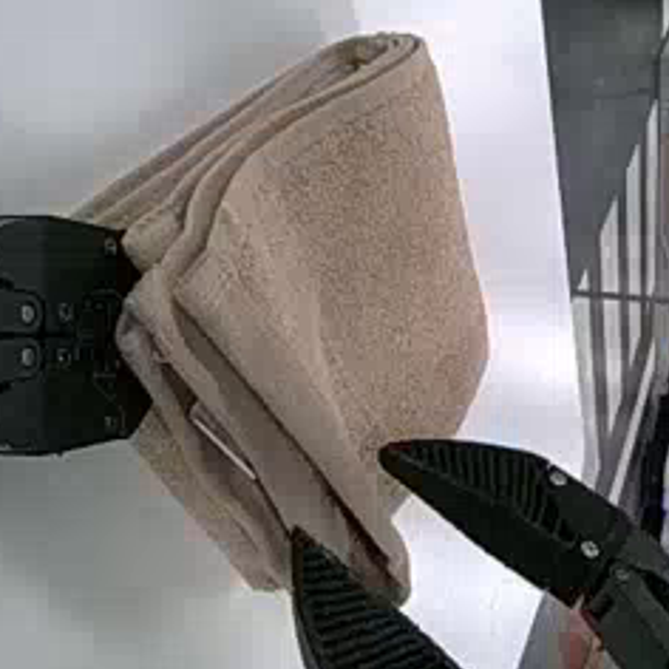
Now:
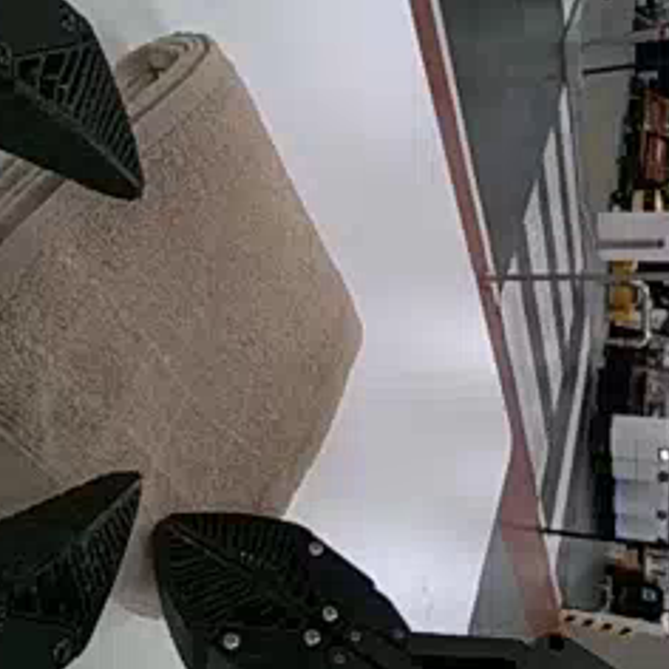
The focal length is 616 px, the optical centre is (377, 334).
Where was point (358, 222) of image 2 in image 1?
[478, 221]
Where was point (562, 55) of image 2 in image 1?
[657, 69]
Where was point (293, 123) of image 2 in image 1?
hidden
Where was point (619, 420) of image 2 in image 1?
out of view
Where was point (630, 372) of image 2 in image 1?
out of view
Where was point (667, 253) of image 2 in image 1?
out of view
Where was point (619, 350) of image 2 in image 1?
out of view
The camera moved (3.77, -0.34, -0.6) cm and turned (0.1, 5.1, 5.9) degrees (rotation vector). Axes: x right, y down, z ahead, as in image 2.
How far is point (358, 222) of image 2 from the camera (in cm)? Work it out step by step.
Same point in image 1: (478, 221)
Lens distortion: small
With the camera's turn undone = (478, 221) rotated by (-0.1, -5.1, -5.9) degrees = (411, 216)
Shift in x = 411 - 358 = 53 px
Pixels from centre = 411 - 377 = 34 px
Depth = (focal length * move right - pixels from centre * move ahead) / shift = (616 * 3.77 - 34 * (-0.6)) / 53 = (2322.32 - (-20.4)) / 53 = 2342.72 / 53 = 44.2 cm
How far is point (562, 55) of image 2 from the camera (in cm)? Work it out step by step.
Same point in image 1: (657, 69)
Lens distortion: small
With the camera's turn undone = (657, 69) rotated by (-0.1, -5.1, -5.9) degrees = (566, 55)
Shift in x = 566 - 562 = 4 px, too small to triangulate
Depth ~ 564.1 cm
